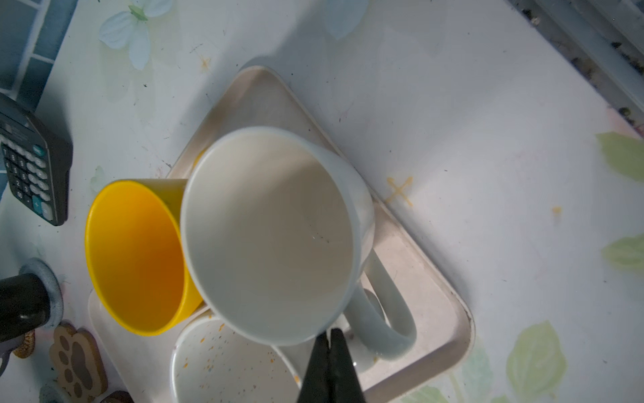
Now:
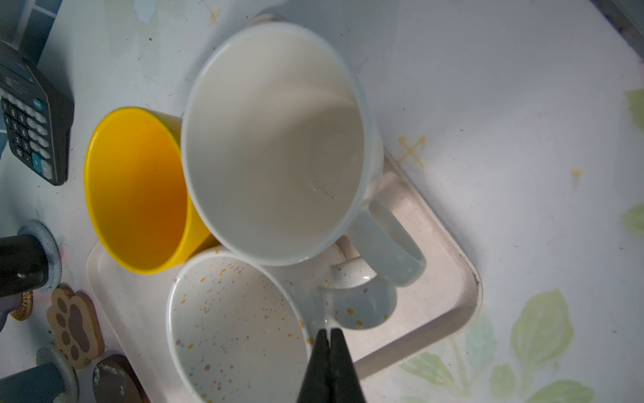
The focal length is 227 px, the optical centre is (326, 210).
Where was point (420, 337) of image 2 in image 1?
[418, 371]
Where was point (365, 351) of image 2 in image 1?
[366, 383]
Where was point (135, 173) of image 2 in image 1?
[134, 230]
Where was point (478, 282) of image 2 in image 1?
[470, 318]
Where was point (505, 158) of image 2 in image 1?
[489, 197]
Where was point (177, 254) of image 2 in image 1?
[177, 316]
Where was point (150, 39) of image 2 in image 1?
[145, 86]
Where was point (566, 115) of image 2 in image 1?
[543, 156]
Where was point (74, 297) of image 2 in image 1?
[76, 335]
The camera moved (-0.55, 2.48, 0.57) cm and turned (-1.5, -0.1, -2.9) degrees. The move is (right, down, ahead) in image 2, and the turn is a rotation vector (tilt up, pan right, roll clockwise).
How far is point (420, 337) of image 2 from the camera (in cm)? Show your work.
Same point in image 1: (418, 371)
Lens distortion: small, but non-square pixels can throw off triangulation
Depth by eye ≈ 17.2 cm
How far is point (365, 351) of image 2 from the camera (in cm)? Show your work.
Same point in image 1: (366, 383)
Lens distortion: small, but non-square pixels can throw off triangulation
Depth by eye ≈ 19.0 cm
